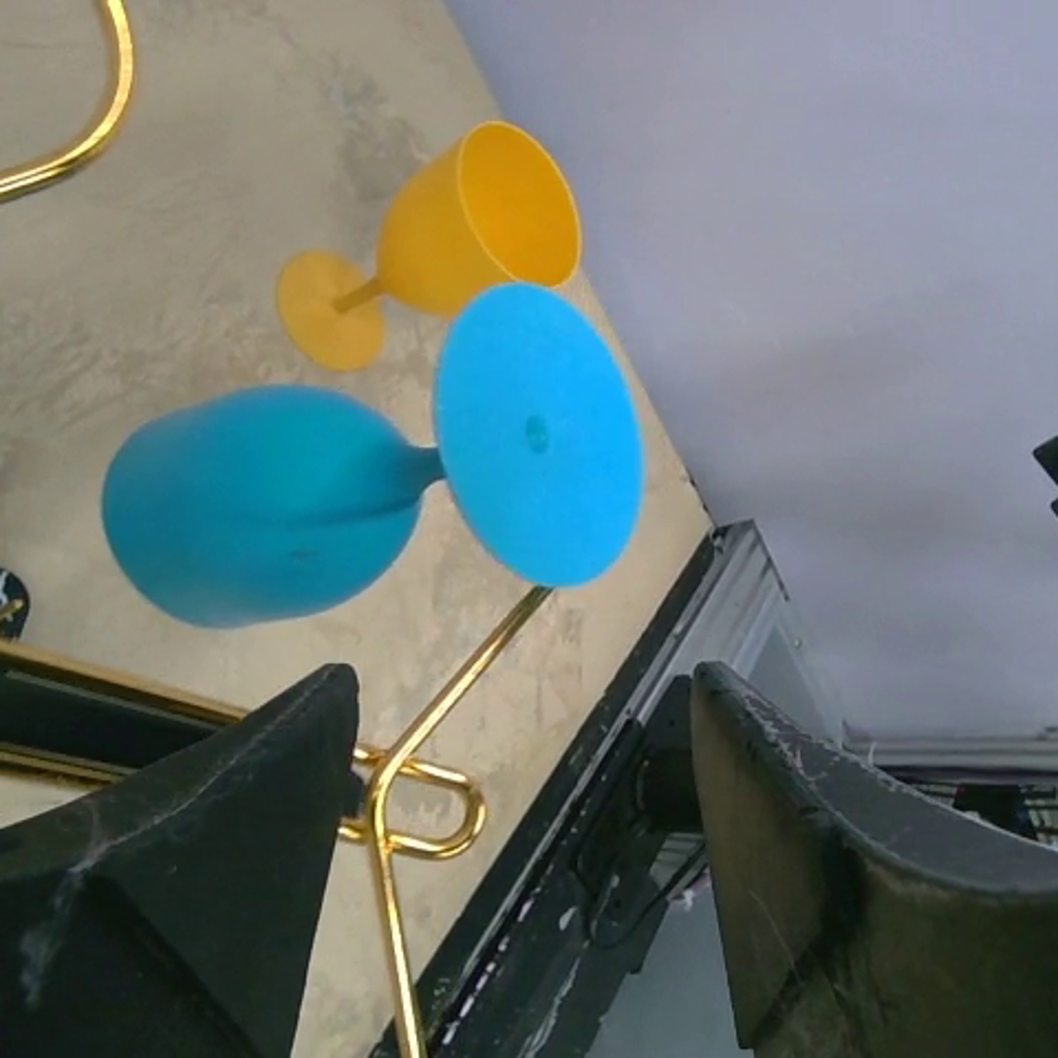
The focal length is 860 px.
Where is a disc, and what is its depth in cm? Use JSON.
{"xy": [336, 340], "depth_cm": 51.8}
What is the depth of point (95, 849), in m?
0.07
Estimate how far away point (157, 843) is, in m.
0.08
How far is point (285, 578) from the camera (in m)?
0.26
